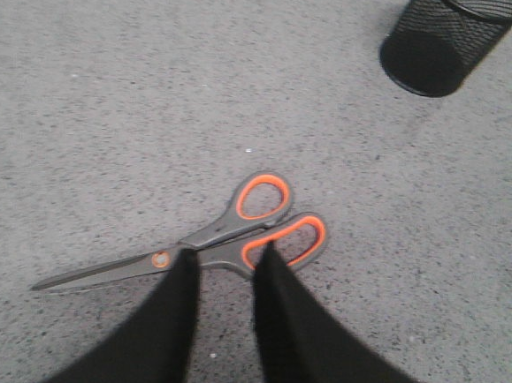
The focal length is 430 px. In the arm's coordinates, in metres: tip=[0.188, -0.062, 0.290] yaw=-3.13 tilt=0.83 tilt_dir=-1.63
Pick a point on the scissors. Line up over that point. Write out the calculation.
Scissors: at (217, 244)
Going straight down, the gripper lands at: (197, 337)
Offset right in the picture ≈ 0.012 m
Offset up in the picture ≈ 0.060 m
Picture right, in the arm's axes = (cos(yaw), sin(yaw)) = (cos(-3.13), sin(-3.13)) = (-1.000, -0.012)
Picture up, in the arm's axes = (-sin(yaw), cos(yaw)) = (0.012, -1.000)
Move = offset right × picture right + offset up × picture up = 0.012 × (-1.000, -0.012) + 0.060 × (0.012, -1.000) = (-0.011, -0.060) m
New position = tip + move = (0.188, -0.062) + (-0.011, -0.060) = (0.177, -0.122) m
Distance to move = √((-0.011)² + (-0.060)²) = 0.061 m
Lined up to begin with (within 0.02 m)? 0.061 ≥ 0.02, so no
